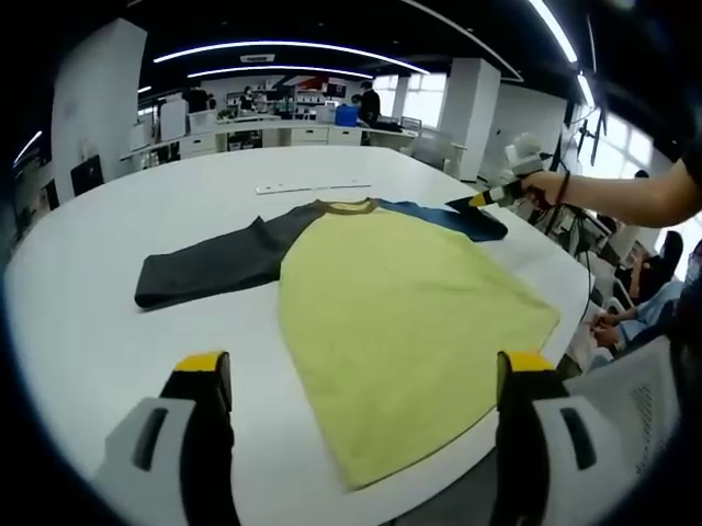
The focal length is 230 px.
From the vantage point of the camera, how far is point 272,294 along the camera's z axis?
24.8 cm

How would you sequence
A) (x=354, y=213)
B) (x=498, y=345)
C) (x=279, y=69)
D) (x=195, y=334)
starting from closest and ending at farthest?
(x=195, y=334)
(x=498, y=345)
(x=354, y=213)
(x=279, y=69)

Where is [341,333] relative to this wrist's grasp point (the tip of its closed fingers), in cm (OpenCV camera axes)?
(-1.7, 2.3, 9.2)

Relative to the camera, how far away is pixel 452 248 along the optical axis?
37.6cm

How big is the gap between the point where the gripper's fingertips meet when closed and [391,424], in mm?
89

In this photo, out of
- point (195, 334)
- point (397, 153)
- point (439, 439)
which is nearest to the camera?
point (439, 439)

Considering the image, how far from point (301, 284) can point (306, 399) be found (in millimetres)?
135

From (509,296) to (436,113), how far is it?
18.663ft

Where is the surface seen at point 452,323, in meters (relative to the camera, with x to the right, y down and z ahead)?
(0.104, 0.075, 0.242)

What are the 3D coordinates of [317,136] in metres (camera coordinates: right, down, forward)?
(-0.453, -1.253, 2.132)

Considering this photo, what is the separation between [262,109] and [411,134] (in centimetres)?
389.8

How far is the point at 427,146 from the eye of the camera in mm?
2663

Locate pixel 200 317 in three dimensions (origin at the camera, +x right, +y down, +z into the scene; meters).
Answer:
(-0.174, 0.065, 0.199)

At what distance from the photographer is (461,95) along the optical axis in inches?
129.67

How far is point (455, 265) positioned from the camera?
0.335 meters

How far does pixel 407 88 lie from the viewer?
5028mm

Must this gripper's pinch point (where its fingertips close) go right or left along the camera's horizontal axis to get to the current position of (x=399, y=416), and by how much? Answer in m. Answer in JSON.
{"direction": "right", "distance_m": 0.034}

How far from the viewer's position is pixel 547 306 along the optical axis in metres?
0.283

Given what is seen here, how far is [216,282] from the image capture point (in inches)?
9.43

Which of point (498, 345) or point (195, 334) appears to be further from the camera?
point (498, 345)

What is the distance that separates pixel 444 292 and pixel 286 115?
5.691 m

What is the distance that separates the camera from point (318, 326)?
219 millimetres

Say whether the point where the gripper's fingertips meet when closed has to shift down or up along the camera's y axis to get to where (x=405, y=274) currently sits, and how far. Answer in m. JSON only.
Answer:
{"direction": "up", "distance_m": 0.028}

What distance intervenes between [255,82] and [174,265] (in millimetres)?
6613

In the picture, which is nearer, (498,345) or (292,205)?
(498,345)

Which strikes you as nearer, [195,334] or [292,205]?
[195,334]

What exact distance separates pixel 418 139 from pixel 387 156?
2148mm
